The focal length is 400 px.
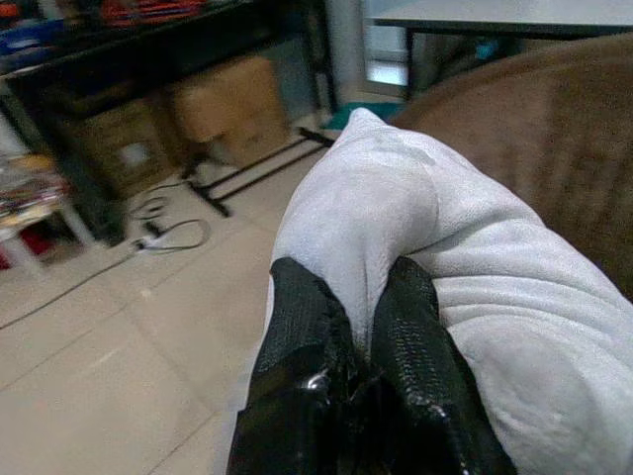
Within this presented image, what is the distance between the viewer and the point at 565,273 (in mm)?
104

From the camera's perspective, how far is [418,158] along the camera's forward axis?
12.2 centimetres

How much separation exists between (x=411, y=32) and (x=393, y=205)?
0.923 metres

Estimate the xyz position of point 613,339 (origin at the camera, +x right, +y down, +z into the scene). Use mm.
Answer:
(67, 24, 92)

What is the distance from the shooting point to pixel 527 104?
59.1 cm

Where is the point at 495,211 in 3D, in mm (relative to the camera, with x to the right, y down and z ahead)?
(50, -7, 116)

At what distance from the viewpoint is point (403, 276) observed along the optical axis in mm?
74

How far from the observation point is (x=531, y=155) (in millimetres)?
594

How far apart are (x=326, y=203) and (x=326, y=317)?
0.097ft

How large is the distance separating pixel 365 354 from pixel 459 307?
0.135ft

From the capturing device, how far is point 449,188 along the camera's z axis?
118 millimetres

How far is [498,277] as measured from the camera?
10.5cm

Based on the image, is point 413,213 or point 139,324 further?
point 139,324

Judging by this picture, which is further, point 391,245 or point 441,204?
point 441,204

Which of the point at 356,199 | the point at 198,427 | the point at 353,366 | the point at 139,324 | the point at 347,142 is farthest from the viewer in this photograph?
the point at 139,324

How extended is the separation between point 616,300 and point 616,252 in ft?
1.874

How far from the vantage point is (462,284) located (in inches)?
4.13

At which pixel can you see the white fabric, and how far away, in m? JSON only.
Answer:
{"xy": [476, 287], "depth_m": 0.103}
